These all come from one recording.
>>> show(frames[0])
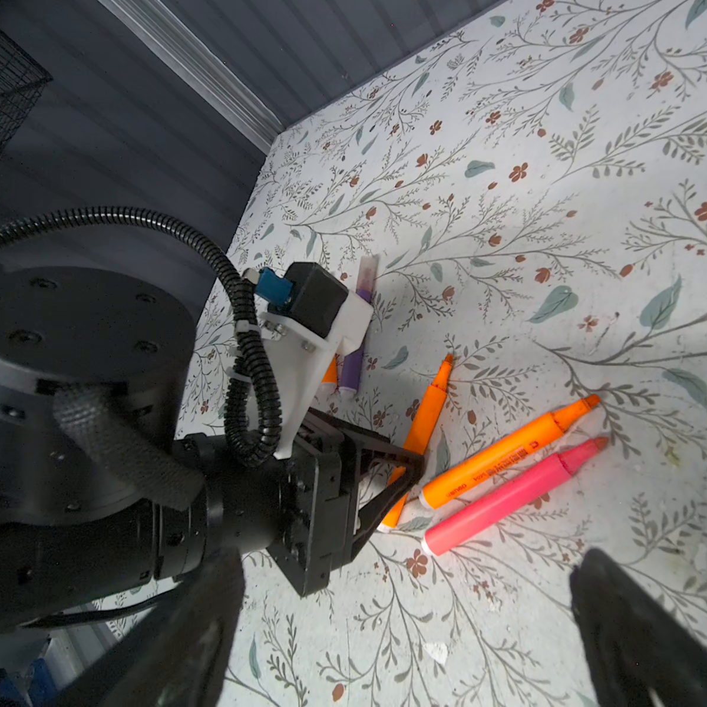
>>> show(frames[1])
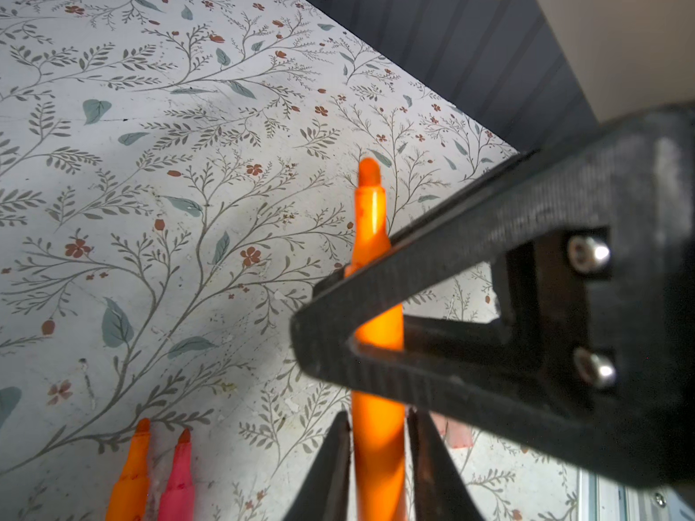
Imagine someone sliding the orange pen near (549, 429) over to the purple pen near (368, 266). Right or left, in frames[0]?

left

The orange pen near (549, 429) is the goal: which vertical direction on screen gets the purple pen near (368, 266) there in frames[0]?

down

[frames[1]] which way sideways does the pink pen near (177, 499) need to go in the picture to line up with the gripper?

right

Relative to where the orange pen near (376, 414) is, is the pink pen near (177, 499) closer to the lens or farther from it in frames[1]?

farther

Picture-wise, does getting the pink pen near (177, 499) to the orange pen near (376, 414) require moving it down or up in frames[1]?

up

